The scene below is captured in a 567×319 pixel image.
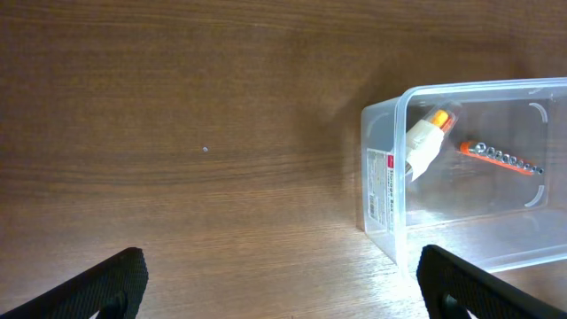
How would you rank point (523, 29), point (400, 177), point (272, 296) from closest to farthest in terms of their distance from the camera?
1. point (400, 177)
2. point (272, 296)
3. point (523, 29)

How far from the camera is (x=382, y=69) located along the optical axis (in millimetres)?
345

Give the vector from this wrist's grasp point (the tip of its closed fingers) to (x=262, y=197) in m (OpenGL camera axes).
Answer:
(-0.024, -0.009, -0.237)

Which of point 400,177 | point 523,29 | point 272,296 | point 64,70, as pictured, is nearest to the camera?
point 400,177

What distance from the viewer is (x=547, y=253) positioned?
30.5 cm

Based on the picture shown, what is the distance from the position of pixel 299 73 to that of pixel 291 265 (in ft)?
0.747

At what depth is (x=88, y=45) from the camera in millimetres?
281

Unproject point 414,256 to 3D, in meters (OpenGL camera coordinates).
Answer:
(0.173, -0.129, -0.383)

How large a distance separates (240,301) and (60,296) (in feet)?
1.025

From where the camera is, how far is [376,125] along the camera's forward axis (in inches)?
11.85

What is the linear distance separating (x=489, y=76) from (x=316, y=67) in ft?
0.785

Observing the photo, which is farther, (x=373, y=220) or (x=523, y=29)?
(x=523, y=29)

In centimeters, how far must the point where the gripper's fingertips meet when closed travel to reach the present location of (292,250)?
26.3

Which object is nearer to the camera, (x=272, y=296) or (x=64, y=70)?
(x=64, y=70)

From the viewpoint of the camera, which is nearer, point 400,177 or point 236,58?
point 400,177

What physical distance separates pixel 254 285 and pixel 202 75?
24.8 centimetres

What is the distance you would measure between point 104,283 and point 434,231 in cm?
40.2

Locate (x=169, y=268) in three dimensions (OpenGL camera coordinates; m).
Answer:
(-0.129, -0.121, -0.321)

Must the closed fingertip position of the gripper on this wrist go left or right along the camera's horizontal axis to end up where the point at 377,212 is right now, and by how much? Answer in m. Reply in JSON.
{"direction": "right", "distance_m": 0.100}

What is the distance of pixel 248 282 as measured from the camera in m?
0.341

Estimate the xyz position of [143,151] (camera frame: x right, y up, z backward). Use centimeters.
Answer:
(-14.8, 1.0, -30.1)

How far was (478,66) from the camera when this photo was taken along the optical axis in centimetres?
37.2

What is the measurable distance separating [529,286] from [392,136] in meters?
0.389

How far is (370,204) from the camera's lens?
329 mm

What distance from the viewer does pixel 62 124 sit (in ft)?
0.930

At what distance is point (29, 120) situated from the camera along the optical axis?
277 millimetres

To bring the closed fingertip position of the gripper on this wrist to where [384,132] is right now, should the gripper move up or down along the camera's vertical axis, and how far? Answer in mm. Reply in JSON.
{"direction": "up", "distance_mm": 61}
